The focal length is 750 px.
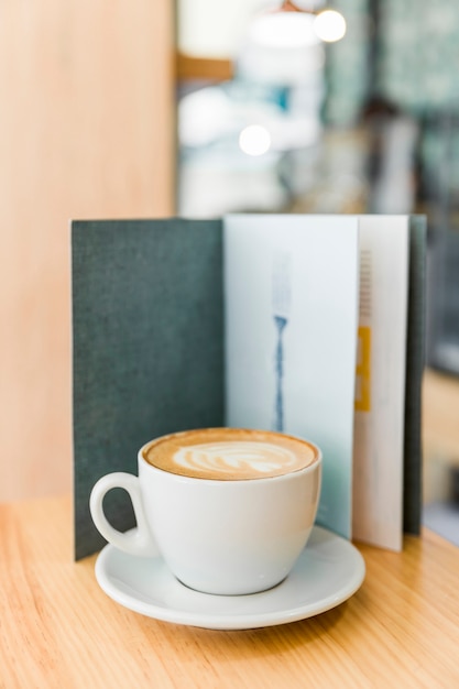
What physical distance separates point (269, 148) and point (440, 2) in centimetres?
81

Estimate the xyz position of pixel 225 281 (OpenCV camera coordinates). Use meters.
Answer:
(0.00, -0.06, 0.68)

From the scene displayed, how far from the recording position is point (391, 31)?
2.90 metres

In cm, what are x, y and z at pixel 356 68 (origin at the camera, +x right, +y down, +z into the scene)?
(51, -112, 304)

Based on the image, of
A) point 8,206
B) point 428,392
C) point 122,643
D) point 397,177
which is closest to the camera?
point 122,643

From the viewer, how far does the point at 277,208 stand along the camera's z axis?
9.89 ft

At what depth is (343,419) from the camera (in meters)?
0.57

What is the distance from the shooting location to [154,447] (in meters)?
0.53

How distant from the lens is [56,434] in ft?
3.25

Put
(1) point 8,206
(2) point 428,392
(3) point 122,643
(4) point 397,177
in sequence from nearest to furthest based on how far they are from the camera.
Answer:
1. (3) point 122,643
2. (1) point 8,206
3. (2) point 428,392
4. (4) point 397,177

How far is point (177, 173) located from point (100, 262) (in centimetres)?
50

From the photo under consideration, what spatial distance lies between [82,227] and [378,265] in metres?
0.22

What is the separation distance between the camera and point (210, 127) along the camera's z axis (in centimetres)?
279

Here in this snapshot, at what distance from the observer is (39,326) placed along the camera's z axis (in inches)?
37.8

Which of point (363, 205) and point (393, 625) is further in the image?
point (363, 205)

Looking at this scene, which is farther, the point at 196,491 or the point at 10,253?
the point at 10,253

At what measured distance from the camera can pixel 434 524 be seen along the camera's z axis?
26.9 inches

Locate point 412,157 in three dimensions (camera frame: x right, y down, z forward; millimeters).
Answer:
(662, -676, 2709)

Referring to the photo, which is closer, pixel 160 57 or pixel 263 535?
pixel 263 535

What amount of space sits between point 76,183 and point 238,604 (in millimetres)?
638

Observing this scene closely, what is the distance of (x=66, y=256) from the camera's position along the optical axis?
963mm

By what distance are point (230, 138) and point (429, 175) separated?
74 cm

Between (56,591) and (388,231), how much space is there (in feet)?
1.16
